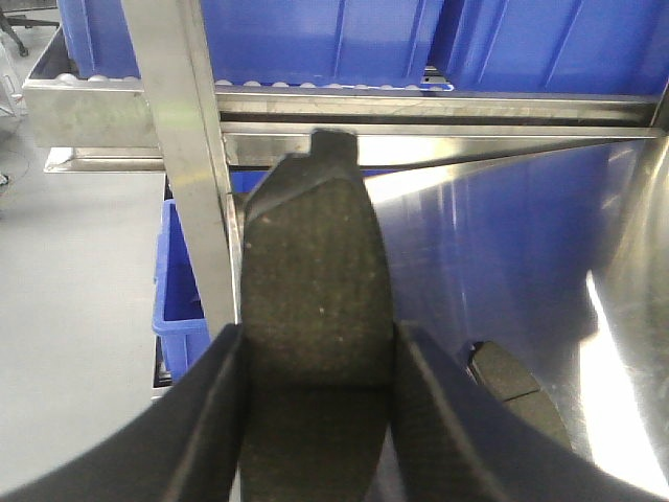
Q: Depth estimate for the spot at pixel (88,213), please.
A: Approximately 197.4 cm.
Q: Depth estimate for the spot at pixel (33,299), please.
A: Approximately 161.5 cm.
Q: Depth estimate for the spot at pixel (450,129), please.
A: Approximately 61.6 cm.
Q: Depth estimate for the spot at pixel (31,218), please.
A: Approximately 196.4 cm.
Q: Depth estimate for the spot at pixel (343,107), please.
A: Approximately 60.3 cm.
